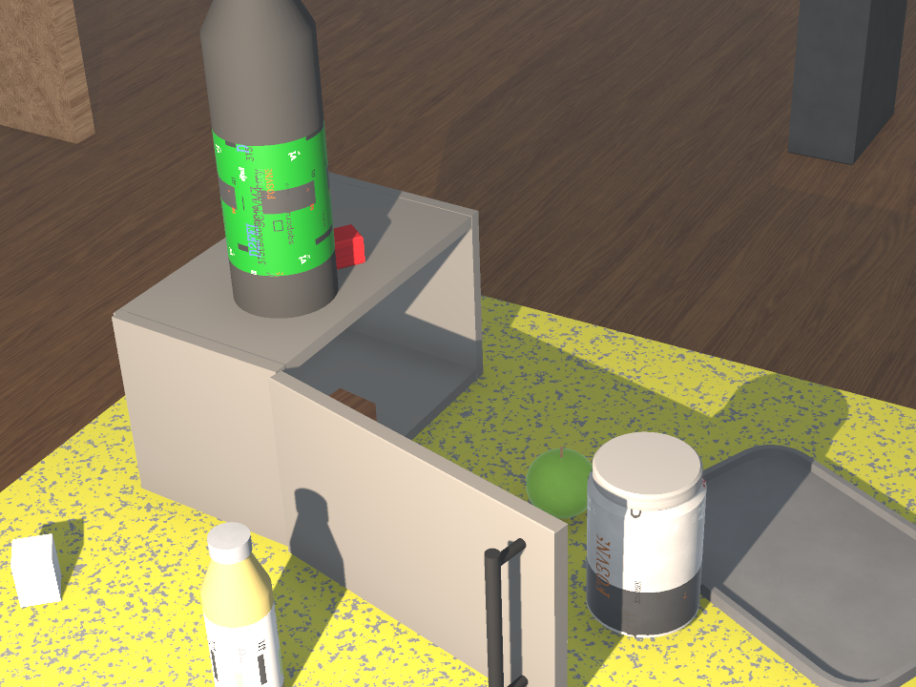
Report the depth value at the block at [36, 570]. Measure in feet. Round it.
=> 4
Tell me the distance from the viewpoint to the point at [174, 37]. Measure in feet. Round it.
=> 15
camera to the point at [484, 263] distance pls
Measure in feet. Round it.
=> 11
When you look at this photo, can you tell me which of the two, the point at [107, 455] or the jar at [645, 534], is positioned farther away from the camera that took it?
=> point at [107, 455]
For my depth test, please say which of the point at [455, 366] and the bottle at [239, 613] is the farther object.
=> point at [455, 366]
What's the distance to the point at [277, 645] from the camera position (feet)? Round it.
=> 4
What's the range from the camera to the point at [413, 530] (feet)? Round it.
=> 4
